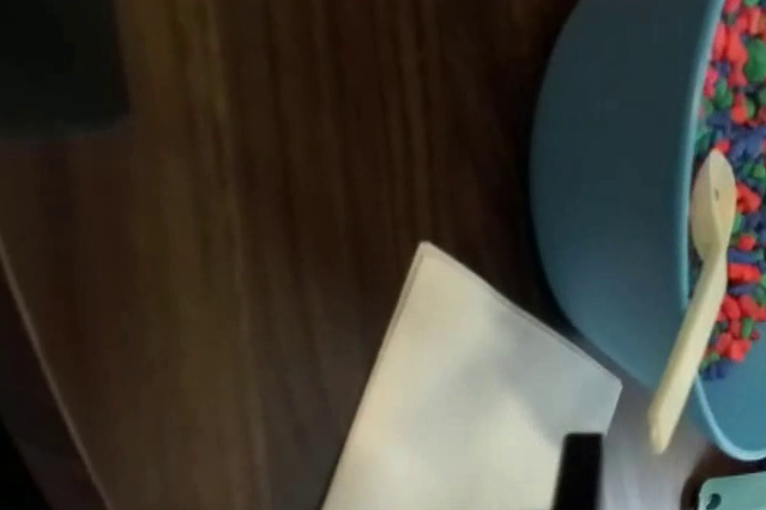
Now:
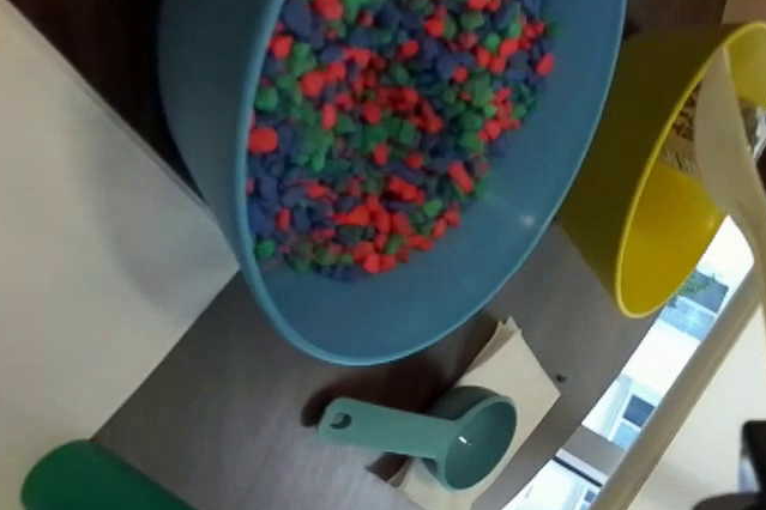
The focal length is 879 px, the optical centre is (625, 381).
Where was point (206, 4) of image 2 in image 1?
[593, 183]
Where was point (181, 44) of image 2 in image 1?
[572, 226]
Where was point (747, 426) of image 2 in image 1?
moved
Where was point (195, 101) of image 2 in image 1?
[605, 271]
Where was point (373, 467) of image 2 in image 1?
out of view
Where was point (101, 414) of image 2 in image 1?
out of view
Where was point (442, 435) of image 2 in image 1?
out of view
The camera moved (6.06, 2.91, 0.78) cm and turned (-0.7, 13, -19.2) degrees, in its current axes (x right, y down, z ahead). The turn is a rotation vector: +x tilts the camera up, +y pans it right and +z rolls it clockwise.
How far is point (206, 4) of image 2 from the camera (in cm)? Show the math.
Match in image 1: (593, 183)
Lens distortion: small
Corrected for the turn = (593, 183) rotated by (0.7, -13, 19.2) degrees = (464, 133)
Disparity in x = 464 - 206 = 258 px
Pixels from centre = 464 - 625 = -161 px
Depth = (focal length * move right - pixels from centre * move ahead) / disparity = (879 * 6.06 - (-161) * 0.78) / 258 = (5326.74 - (-125.58)) / 258 = 5452.32 / 258 = 21.1 cm
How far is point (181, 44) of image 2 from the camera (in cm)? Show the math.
Match in image 1: (572, 226)
Lens distortion: small
Corrected for the turn = (572, 226) rotated by (0.7, -13, 19.2) degrees = (428, 167)
Disparity in x = 428 - 181 = 247 px
Pixels from centre = 428 - 625 = -197 px
Depth = (focal length * move right - pixels from centre * move ahead) / disparity = (879 * 6.06 - (-197) * 0.78) / 247 = (5326.74 - (-153.66)) / 247 = 5480.4 / 247 = 22.2 cm
